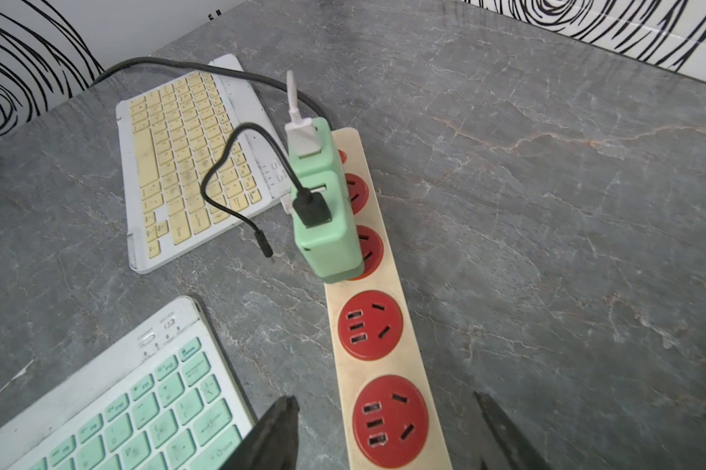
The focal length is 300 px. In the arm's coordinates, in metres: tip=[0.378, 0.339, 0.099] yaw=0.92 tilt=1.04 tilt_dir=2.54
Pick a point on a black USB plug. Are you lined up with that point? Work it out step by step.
Black USB plug: pixel (309, 202)
Going straight down, the gripper lands at: (393, 421)
Gap right in the image ≈ -0.033 m
Gap up in the image ≈ 0.075 m
Image right, in the arm's axes = (cos(yaw), sin(yaw)) = (cos(0.92), sin(0.92)) = (0.606, 0.796)
Image up, in the arm's axes = (-sin(yaw), cos(yaw)) = (-0.796, 0.606)
Move = gap right × image right + gap up × image up = -0.033 × (0.606, 0.796) + 0.075 × (-0.796, 0.606) = (-0.080, 0.019) m
Target = tip + move = (0.378, 0.339) + (-0.080, 0.019) = (0.298, 0.358) m
Distance to move = √((-0.080)² + 0.019²) = 0.082 m
Lined up (within 0.02 m)? 0.082 ≥ 0.02, so no
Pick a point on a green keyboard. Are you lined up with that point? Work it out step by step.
Green keyboard: pixel (150, 448)
Going straight down, the gripper lands at: (393, 421)
Gap right in the image ≈ -0.145 m
Gap up in the image ≈ -0.012 m
Image right, in the arm's axes = (cos(yaw), sin(yaw)) = (cos(0.92), sin(0.92)) = (0.606, 0.796)
Image up, in the arm's axes = (-sin(yaw), cos(yaw)) = (-0.796, 0.606)
Move = gap right × image right + gap up × image up = -0.145 × (0.606, 0.796) + (-0.012) × (-0.796, 0.606) = (-0.078, -0.123) m
Target = tip + move = (0.378, 0.339) + (-0.078, -0.123) = (0.300, 0.216) m
Distance to move = √((-0.078)² + (-0.123)²) = 0.146 m
Lined up (within 0.02 m)? 0.146 ≥ 0.02, so no
